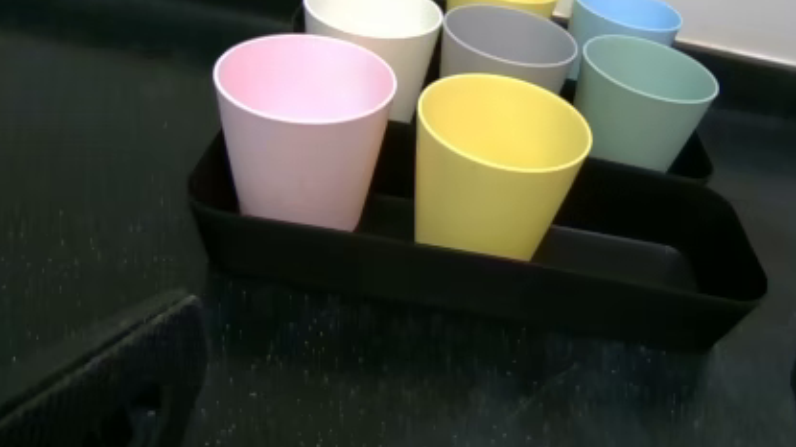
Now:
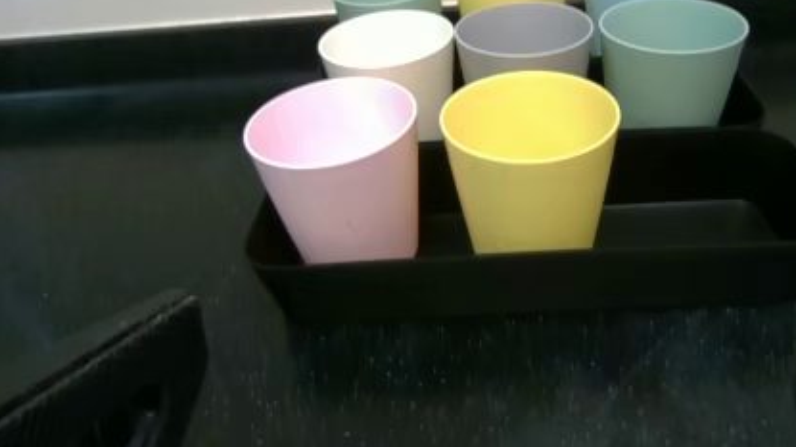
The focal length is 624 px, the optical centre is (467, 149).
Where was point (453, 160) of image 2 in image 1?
[421, 146]
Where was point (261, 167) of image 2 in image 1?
[225, 106]
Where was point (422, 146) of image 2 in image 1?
[390, 125]
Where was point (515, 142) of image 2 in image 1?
[480, 143]
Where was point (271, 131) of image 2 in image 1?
[243, 71]
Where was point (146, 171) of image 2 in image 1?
[83, 78]
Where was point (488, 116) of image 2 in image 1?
[465, 111]
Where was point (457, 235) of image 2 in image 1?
[401, 219]
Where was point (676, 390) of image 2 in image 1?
[582, 414]
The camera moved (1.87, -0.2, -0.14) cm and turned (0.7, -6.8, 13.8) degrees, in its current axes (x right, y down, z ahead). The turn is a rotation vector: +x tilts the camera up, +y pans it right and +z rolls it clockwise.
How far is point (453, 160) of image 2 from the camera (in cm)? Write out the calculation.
Same point in image 1: (421, 146)
Lens distortion: small
Without the rotation = (421, 146) rotated by (-0.7, 6.8, -13.8) degrees = (496, 156)
Parallax in x = 496 - 453 = 43 px
Pixels from centre = 496 - 467 = 29 px
Depth = (focal length * move right - pixels from centre * move ahead) / parallax = (624 * 1.87 - 29 * (-0.14)) / 43 = (1166.88 - (-4.06)) / 43 = 1170.94 / 43 = 27.2 cm
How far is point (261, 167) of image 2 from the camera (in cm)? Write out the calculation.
Same point in image 1: (225, 106)
Lens distortion: small
Without the rotation = (225, 106) rotated by (-0.7, 6.8, -13.8) degrees = (304, 163)
Parallax in x = 304 - 261 = 43 px
Pixels from centre = 304 - 467 = -163 px
Depth = (focal length * move right - pixels from centre * move ahead) / parallax = (624 * 1.87 - (-163) * (-0.14)) / 43 = (1166.88 - 22.82) / 43 = 1144.06 / 43 = 26.6 cm
